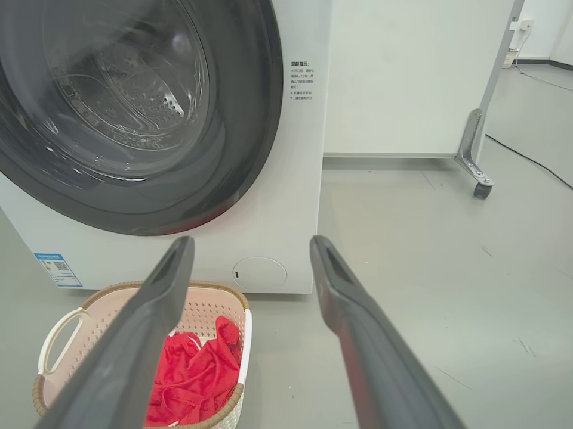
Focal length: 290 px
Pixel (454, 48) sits 37.0 in from the camera.
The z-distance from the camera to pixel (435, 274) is 29.1 in.
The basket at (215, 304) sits 20.1 in from the camera.
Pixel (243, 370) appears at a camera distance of 14.3 in.
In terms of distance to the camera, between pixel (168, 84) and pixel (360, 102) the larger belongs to pixel (360, 102).
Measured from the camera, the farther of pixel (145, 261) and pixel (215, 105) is pixel (145, 261).
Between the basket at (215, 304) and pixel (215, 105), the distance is 12.9 in.
